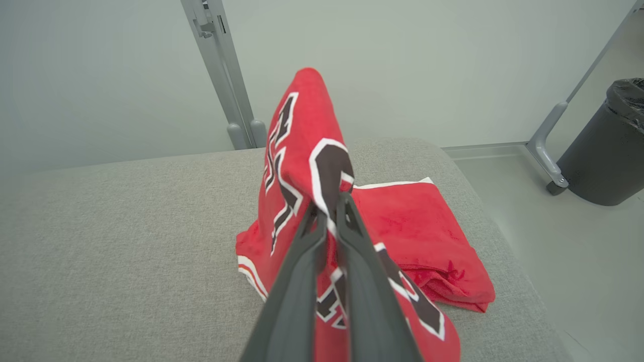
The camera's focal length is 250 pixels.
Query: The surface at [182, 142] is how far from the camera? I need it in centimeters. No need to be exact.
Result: 72 centimeters from the camera.
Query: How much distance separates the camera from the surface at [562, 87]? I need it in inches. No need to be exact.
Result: Approximately 29 inches.
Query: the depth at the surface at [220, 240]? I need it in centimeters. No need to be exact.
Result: That's 31 centimeters.
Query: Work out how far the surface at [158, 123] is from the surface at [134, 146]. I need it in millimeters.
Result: It's about 124 millimeters.
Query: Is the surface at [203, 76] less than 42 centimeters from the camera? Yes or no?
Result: no
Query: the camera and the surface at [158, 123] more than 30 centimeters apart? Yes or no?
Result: yes
